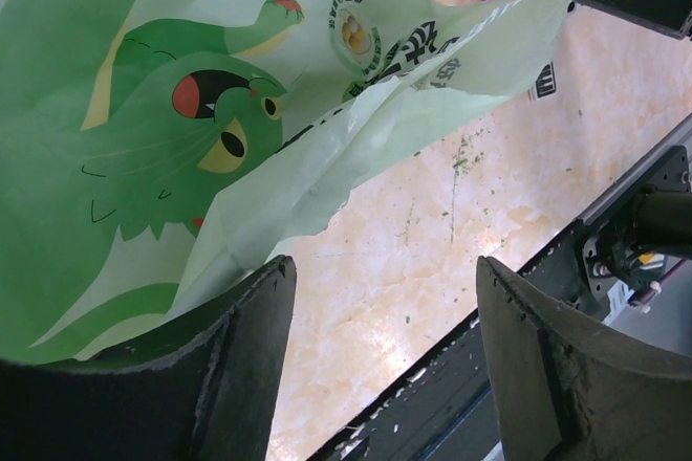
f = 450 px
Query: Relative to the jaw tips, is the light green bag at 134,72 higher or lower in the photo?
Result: Higher
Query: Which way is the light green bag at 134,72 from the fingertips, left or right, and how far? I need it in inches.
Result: Left: 4.2 inches
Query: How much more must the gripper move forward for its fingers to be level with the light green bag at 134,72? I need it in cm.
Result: Approximately 8.6 centimeters
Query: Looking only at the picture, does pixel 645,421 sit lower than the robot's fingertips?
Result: Yes
